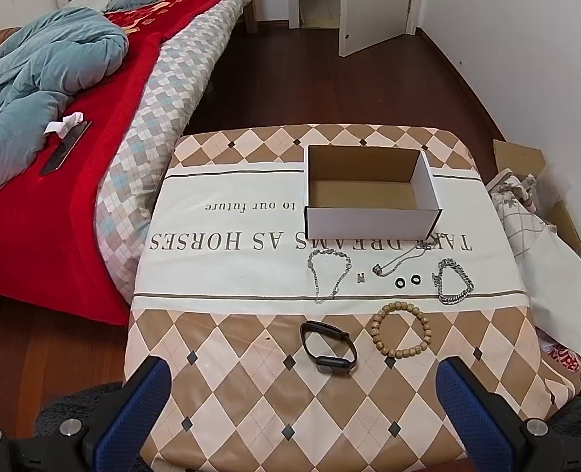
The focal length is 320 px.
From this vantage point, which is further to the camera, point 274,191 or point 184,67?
point 184,67

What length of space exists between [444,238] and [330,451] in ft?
1.098

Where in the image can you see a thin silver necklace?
(325,273)

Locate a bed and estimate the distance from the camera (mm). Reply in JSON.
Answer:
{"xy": [99, 128], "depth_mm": 576}

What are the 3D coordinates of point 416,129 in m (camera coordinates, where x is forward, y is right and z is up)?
(0.595, 0.252, 0.220)

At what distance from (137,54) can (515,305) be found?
3.567ft

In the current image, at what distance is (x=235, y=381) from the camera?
0.347m

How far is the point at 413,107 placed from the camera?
139.9 cm

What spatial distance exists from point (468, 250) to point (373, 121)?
1044mm

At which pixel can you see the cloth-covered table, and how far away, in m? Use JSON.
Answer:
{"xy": [247, 396], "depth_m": 0.337}

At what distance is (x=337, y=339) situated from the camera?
371mm

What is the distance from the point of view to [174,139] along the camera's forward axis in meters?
0.660

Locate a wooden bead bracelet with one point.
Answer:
(399,331)

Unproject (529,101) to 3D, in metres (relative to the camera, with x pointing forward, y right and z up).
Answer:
(0.929, 0.920, 0.556)

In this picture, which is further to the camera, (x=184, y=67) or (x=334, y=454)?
(x=184, y=67)

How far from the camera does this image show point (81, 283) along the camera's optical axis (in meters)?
0.539

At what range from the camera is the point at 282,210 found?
48.6 cm

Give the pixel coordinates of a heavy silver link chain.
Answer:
[452,281]

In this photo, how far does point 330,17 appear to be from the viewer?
7.234ft

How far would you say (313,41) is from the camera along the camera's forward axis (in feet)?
6.177

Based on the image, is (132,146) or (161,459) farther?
(132,146)

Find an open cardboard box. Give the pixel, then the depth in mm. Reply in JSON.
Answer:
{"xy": [370, 223], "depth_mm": 415}

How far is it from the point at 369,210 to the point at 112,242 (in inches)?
16.54
